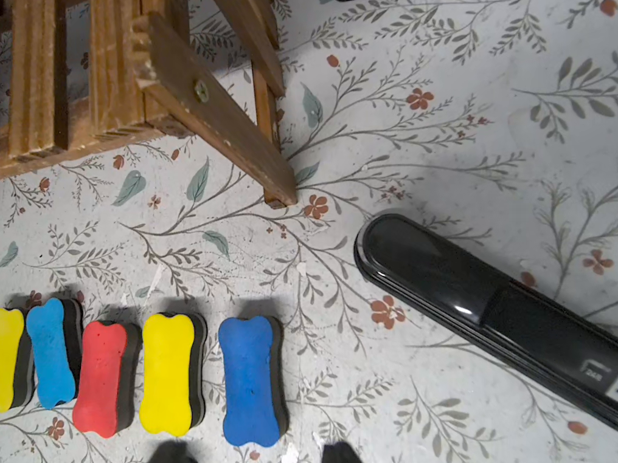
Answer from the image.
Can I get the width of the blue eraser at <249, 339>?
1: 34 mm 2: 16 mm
1
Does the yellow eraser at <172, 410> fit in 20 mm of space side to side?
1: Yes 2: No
2
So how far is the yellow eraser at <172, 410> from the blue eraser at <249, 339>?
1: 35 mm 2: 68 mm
2
